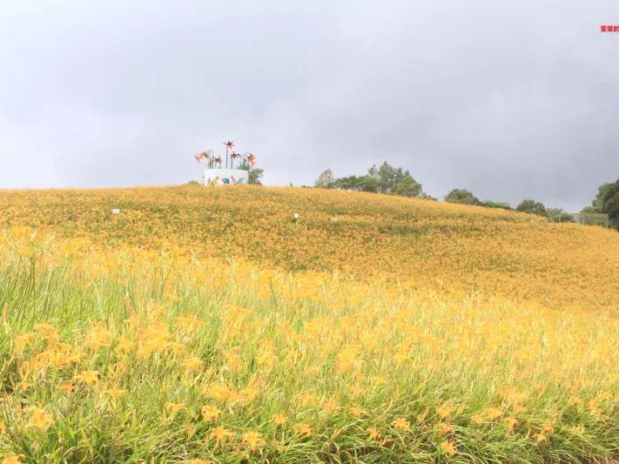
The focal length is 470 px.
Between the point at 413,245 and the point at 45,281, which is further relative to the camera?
the point at 413,245

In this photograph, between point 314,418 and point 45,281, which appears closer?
point 314,418

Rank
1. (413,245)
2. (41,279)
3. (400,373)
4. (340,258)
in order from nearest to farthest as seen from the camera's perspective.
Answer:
(400,373) < (41,279) < (340,258) < (413,245)

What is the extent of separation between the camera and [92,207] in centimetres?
2169

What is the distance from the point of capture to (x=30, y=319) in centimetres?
305

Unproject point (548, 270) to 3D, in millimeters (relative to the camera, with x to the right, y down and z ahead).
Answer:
(10346, 1660, 19943)

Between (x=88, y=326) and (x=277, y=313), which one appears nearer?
(x=88, y=326)

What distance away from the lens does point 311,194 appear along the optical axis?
30.9 metres

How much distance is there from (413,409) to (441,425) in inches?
11.6

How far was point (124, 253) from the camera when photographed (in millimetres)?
4507

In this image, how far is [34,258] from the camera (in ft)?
11.1

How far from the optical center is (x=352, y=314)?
4611mm

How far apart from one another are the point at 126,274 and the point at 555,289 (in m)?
16.6

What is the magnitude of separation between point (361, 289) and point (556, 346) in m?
2.38

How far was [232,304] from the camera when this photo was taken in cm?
402

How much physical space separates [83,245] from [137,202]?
20132 mm

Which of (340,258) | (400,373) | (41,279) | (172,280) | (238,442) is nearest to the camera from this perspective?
(238,442)

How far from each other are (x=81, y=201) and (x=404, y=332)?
22386 mm

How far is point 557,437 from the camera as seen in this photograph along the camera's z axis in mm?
3577

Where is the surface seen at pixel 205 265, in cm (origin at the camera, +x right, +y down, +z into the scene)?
(-110, 36, 499)

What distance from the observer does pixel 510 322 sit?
576 cm

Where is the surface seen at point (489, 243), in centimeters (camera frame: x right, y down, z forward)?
(925, 58, 2368)

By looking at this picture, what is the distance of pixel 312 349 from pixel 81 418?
1.42 metres
